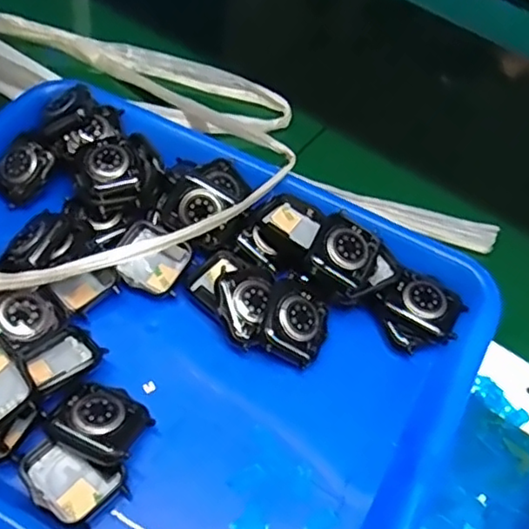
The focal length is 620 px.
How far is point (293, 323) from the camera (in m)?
0.334
